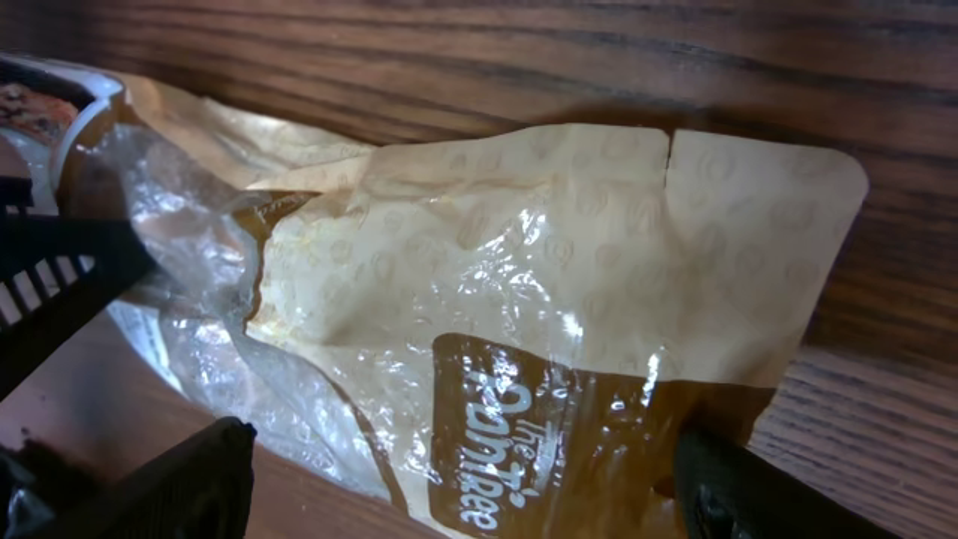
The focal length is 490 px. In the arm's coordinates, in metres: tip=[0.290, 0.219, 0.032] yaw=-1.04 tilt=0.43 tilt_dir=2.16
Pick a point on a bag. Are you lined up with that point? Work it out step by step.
Bag: at (494, 300)
Spot straight below the gripper: (497, 408)
Gap right in the picture ≈ -0.003 m
Gap up in the picture ≈ 0.025 m
Picture right, in the arm's axes = (cos(yaw), sin(yaw)) = (cos(-1.04), sin(-1.04)) = (0.506, -0.862)
Picture up, in the arm's axes = (-sin(yaw), cos(yaw)) = (0.862, 0.506)
Move = gap right · picture right + gap up · picture up = -0.003 · (0.506, -0.862) + 0.025 · (0.862, 0.506) = (0.020, 0.015) m
Goal = tip + move = (0.290, 0.219) + (0.020, 0.015) = (0.310, 0.234) m
Length of the move = √(0.020² + 0.015²) = 0.025 m
Lined up (within 0.02 m)? 0.025 ≥ 0.02, so no
